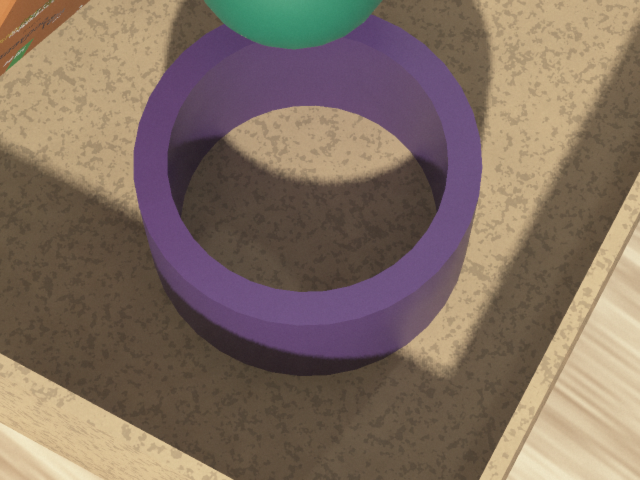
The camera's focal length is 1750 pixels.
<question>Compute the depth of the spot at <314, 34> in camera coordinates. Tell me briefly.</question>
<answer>17.9 inches, roughly.</answer>
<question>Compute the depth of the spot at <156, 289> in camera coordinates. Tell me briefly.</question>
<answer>20.1 inches, roughly.</answer>
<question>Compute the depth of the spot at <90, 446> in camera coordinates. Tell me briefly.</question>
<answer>17.9 inches, roughly.</answer>
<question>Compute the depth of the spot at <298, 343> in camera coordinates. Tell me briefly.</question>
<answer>18.6 inches, roughly.</answer>
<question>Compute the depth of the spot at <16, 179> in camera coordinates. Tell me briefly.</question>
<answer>20.6 inches, roughly.</answer>
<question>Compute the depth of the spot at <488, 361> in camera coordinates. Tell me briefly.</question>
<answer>19.8 inches, roughly.</answer>
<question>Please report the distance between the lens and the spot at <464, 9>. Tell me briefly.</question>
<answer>Roughly 21.4 inches.</answer>
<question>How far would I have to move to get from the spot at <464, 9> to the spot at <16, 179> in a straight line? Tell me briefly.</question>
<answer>Straight line: 5.8 inches.</answer>
